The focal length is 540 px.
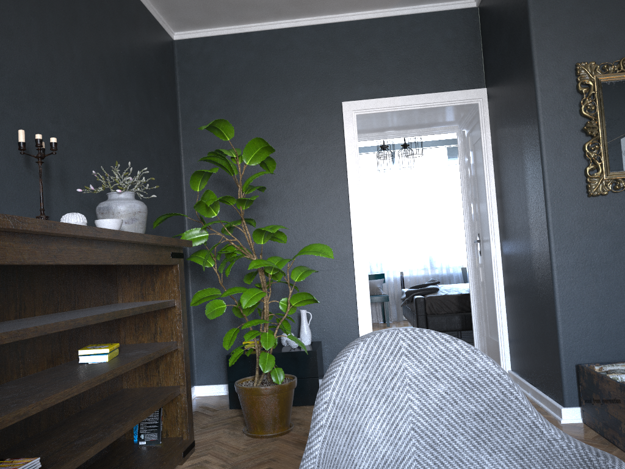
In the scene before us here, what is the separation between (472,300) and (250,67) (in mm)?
2929

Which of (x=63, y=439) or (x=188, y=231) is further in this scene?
(x=188, y=231)

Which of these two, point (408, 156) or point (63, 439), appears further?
point (408, 156)

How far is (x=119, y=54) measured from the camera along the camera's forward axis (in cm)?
342

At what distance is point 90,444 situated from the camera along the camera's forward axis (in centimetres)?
201

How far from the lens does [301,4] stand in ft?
13.7

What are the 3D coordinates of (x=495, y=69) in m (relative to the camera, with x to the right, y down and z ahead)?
(1.34, -1.26, 3.94)

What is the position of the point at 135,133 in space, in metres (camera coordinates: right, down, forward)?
(-1.17, -0.73, 3.58)

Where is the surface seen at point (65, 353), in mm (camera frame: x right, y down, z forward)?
(-1129, 503, 2475)

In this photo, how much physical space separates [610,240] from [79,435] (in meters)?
2.88

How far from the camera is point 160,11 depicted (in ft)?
13.6

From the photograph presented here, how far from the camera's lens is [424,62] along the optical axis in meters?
4.34

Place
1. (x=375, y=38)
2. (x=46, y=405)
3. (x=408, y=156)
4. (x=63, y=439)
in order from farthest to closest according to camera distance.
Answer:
(x=408, y=156) → (x=375, y=38) → (x=63, y=439) → (x=46, y=405)

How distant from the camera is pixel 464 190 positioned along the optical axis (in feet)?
17.0

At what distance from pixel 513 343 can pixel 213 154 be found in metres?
2.57

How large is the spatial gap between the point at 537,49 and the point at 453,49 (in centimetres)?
126

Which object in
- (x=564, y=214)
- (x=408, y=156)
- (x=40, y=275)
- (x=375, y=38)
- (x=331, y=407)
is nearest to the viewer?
(x=331, y=407)

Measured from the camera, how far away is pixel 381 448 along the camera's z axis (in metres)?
1.17

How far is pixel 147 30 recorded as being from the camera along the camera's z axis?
3936 millimetres

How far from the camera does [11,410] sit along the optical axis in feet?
5.20

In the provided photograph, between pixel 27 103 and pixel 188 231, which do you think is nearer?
pixel 27 103

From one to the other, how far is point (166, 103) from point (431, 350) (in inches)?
141

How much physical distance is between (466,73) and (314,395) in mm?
2750
